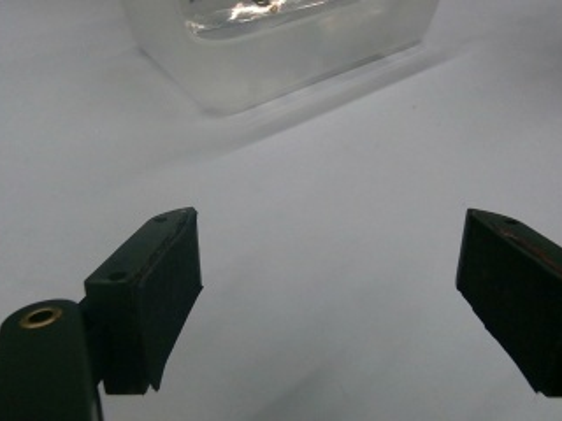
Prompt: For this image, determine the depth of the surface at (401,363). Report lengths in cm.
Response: about 14.7 centimetres

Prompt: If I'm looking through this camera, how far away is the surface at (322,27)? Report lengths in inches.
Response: about 9.4 inches

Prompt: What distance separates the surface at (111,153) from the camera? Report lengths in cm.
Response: about 22.2 centimetres

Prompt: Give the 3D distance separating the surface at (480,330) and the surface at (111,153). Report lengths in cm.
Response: about 21.0 centimetres

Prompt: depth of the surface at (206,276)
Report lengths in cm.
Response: about 17.1 centimetres

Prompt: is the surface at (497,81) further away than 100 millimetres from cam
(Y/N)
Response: Y

